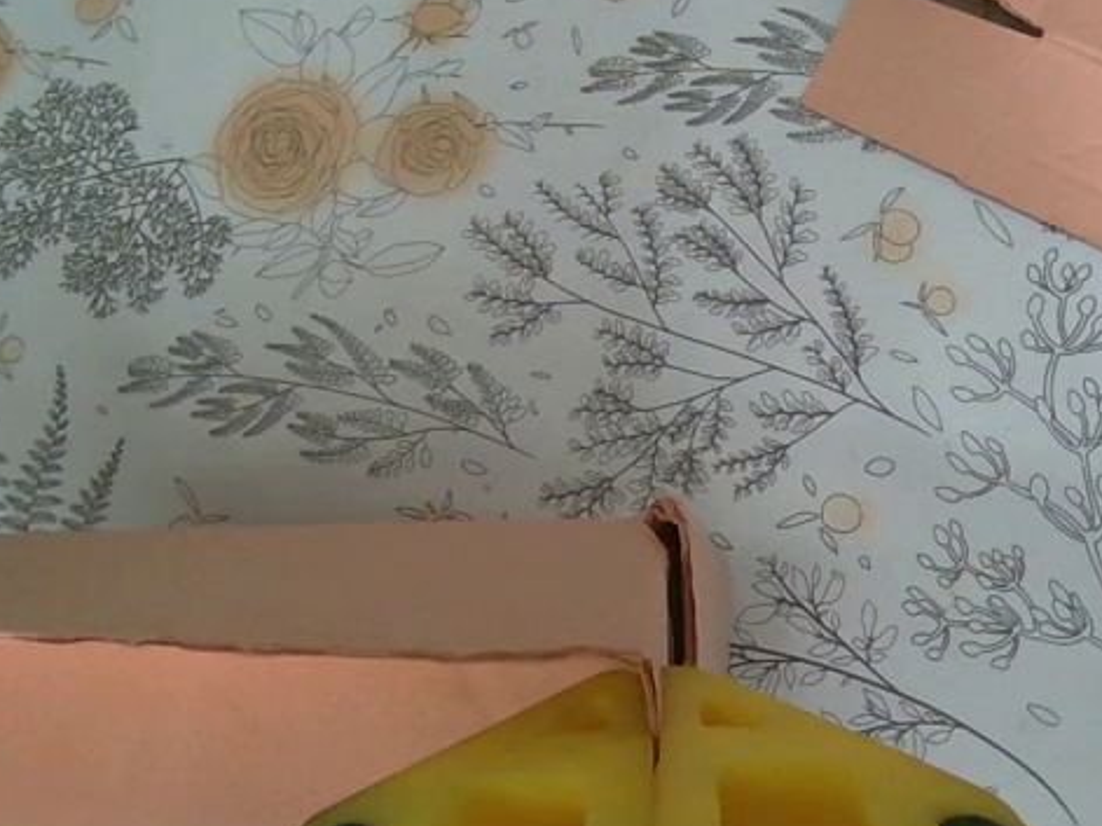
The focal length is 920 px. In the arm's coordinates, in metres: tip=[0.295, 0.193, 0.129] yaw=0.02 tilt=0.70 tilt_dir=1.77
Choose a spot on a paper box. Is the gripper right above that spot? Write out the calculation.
Paper box: pixel (125, 696)
Spot straight below the gripper: (723, 657)
Offset right in the image ≈ -0.063 m
Offset up in the image ≈ 0.002 m
Image right, in the arm's axes = (cos(yaw), sin(yaw)) = (cos(0.02), sin(0.02)) = (1.000, 0.020)
Image up, in the arm's axes = (-sin(yaw), cos(yaw)) = (-0.020, 1.000)
Move = offset right * image right + offset up * image up = -0.063 * (1.000, 0.020) + 0.002 * (-0.020, 1.000) = (-0.063, 0.001) m
Goal = tip + move = (0.295, 0.193) + (-0.063, 0.001) = (0.232, 0.194) m
Distance to move = sqrt((-0.063)^2 + 0.001^2) = 0.063 m
Lined up (within 0.02 m)? 0.063 >= 0.02, so no
